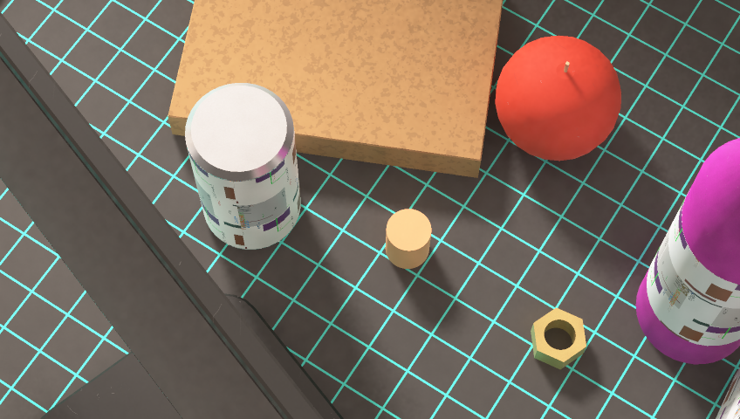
**Question:** Let me know the depth of the can near column 244, row 164.
[a] 1245 millimetres
[b] 881 millimetres
**Answer:** b

**Question:** Let me know the depth of the cylinder near column 407, row 238.
[a] 1767 millimetres
[b] 959 millimetres
**Answer:** b

**Question:** Let me know the depth of point column 260, row 154.
[a] 216 millimetres
[b] 1786 millimetres
[c] 437 millimetres
[d] 884 millimetres
**Answer:** d

**Question:** Let me know the depth of the nut near column 565, row 324.
[a] 2434 millimetres
[b] 961 millimetres
[c] 1529 millimetres
**Answer:** b

